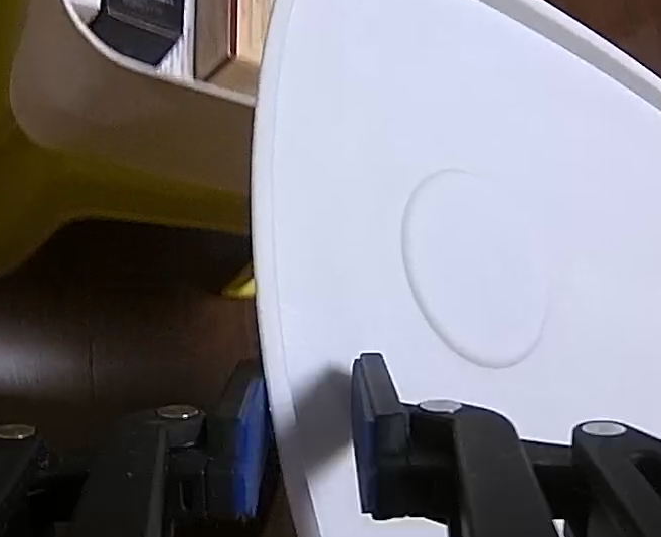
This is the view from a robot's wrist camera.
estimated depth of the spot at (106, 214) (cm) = 43.9
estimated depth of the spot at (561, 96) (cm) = 26.9
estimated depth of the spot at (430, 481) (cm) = 11.0
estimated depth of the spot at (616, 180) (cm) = 27.4
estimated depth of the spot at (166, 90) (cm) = 30.9
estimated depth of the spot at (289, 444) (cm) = 15.0
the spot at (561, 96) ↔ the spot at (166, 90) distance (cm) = 16.2
